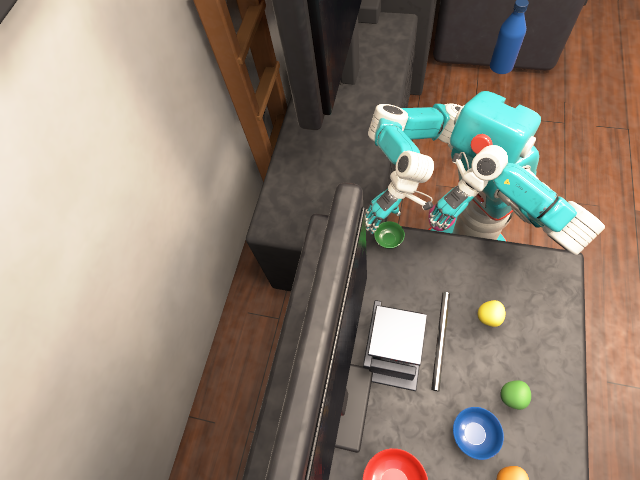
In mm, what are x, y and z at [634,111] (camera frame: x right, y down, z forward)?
(1505, -615, 2179)

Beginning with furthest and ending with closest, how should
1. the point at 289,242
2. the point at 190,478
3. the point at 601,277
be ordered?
the point at 601,277
the point at 190,478
the point at 289,242

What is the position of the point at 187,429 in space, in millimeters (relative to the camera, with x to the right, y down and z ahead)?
(-509, 727, 1748)

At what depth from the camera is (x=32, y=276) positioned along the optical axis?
0.914 m

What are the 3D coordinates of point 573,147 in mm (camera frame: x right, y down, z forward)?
(1184, -432, 2126)

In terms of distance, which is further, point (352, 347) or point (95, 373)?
point (95, 373)

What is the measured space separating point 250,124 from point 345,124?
35.4cm

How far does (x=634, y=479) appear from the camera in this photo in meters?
1.531

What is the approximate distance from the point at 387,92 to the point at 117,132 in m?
1.047

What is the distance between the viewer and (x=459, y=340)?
1.056 meters

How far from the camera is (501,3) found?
204.1 centimetres

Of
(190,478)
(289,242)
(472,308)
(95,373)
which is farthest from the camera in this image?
(190,478)

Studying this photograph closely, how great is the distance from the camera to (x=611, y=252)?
6.185ft

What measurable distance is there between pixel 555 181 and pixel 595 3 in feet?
4.037

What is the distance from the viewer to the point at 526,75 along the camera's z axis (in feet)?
7.690

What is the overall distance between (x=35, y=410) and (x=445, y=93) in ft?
7.120

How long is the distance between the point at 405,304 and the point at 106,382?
81.4 centimetres

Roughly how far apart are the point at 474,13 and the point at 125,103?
5.620 ft

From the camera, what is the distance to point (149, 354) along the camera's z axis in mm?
1407

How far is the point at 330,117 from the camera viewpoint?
173.6cm

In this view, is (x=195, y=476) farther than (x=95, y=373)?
Yes

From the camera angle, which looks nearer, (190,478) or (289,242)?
(289,242)

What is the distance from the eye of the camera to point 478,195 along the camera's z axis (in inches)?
49.01
